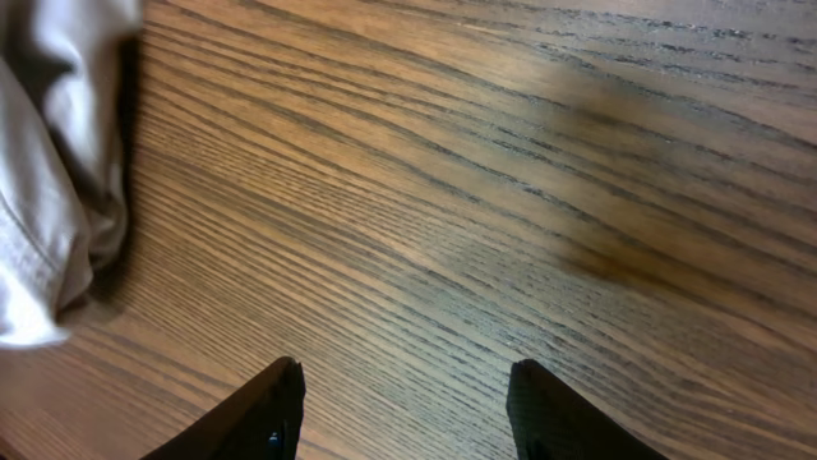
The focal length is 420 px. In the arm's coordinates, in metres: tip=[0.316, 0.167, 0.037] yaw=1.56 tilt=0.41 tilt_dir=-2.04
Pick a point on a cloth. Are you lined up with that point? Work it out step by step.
Cloth: at (64, 216)
Where the gripper would land: (456, 301)
Error right in the image ≈ -0.151 m
Error up in the image ≈ 0.022 m
Image right, in the arm's axes = (cos(yaw), sin(yaw)) = (cos(1.56), sin(1.56)) = (0.011, 1.000)
Image up, in the arm's axes = (-sin(yaw), cos(yaw)) = (-1.000, 0.011)
Move = error right * image right + error up * image up = -0.151 * (0.011, 1.000) + 0.022 * (-1.000, 0.011) = (-0.024, -0.151) m
New position = tip + move = (0.316, 0.167) + (-0.024, -0.151) = (0.292, 0.016) m
Length of the move = sqrt((-0.024)^2 + (-0.151)^2) = 0.153 m
Lined up (within 0.02 m)? 0.153 >= 0.02, so no
